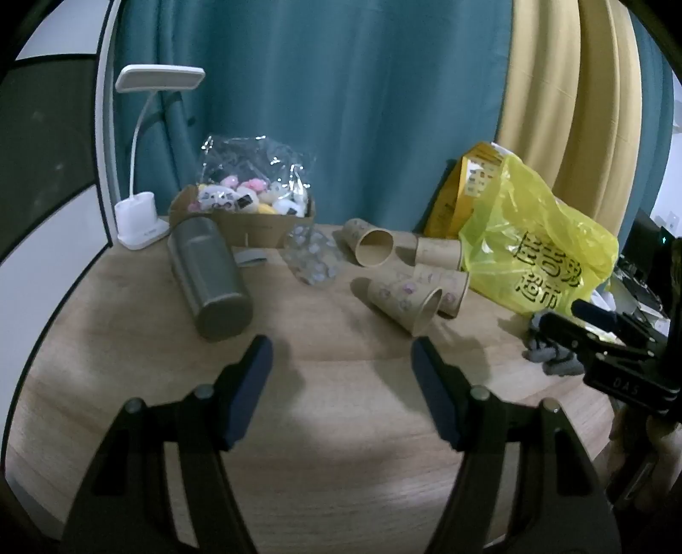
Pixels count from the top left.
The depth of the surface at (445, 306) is 14 in.
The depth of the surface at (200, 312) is 9 in.
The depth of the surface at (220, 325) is 10 in.
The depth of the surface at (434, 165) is 19 in.
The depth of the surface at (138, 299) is 11 in.
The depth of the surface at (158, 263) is 14 in.
